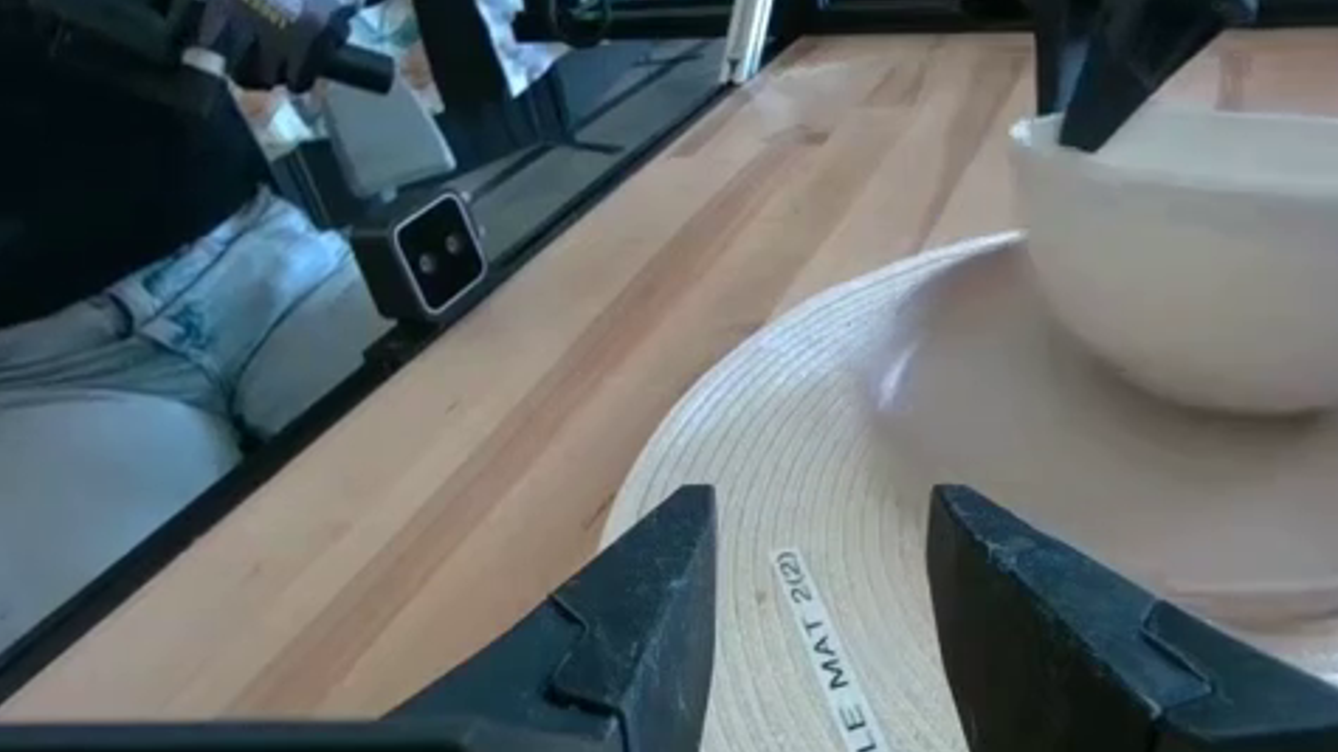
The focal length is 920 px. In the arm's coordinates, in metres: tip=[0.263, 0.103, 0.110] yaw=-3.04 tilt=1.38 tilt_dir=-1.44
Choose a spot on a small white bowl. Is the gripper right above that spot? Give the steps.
Small white bowl: at (1283, 257)
Where the gripper would land: below the picture
Offset right in the picture ~ 0.109 m
Offset up in the picture ~ 0.112 m
Picture right, in the arm's axes = (cos(yaw), sin(yaw)) = (cos(-3.04), sin(-3.04)) = (-0.995, -0.101)
Picture up, in the arm's axes = (-sin(yaw), cos(yaw)) = (0.101, -0.995)
Move = offset right * picture right + offset up * picture up = 0.109 * (-0.995, -0.101) + 0.112 * (0.101, -0.995) = (-0.097, -0.122) m
New position = tip + move = (0.263, 0.103) + (-0.097, -0.122) = (0.166, -0.019) m
Distance to move = sqrt((-0.097)**2 + (-0.122)**2) = 0.156 m
Lined up (within 0.02 m)? 0.156 >= 0.02, so no
